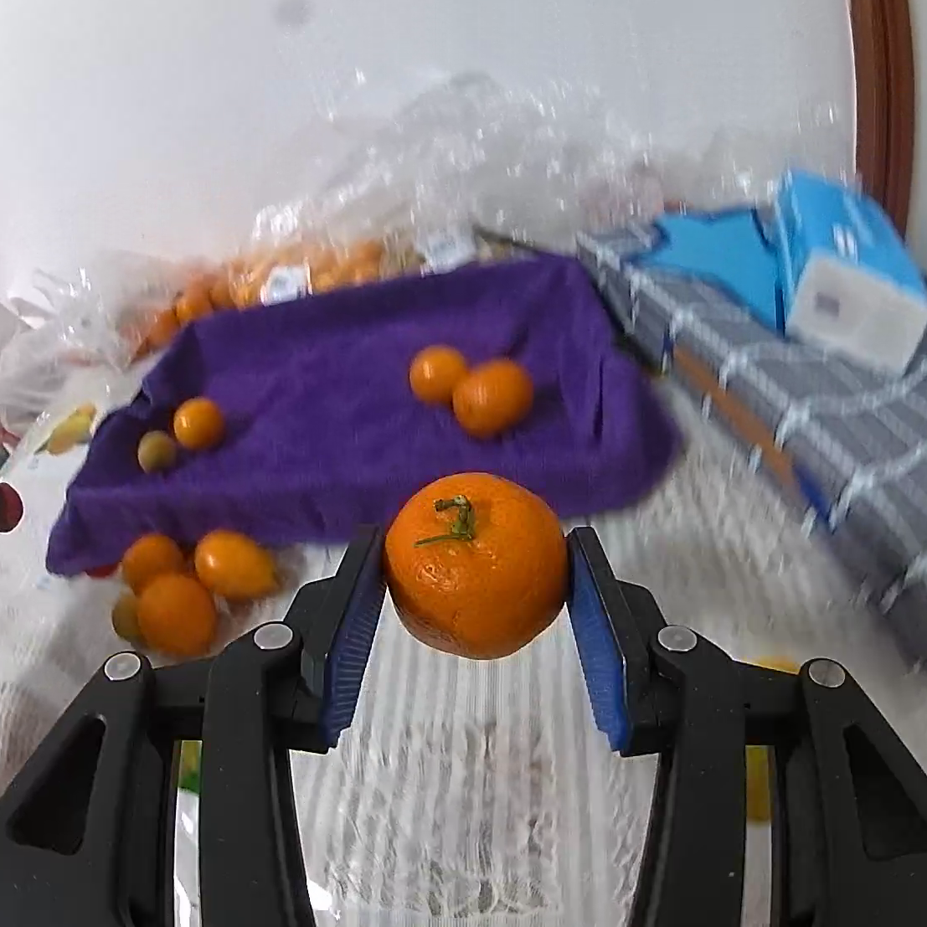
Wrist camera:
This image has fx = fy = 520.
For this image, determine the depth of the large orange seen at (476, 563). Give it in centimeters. around 9.8cm
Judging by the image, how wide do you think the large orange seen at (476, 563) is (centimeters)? around 3.9cm
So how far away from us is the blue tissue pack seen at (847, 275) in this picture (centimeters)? around 21.4cm
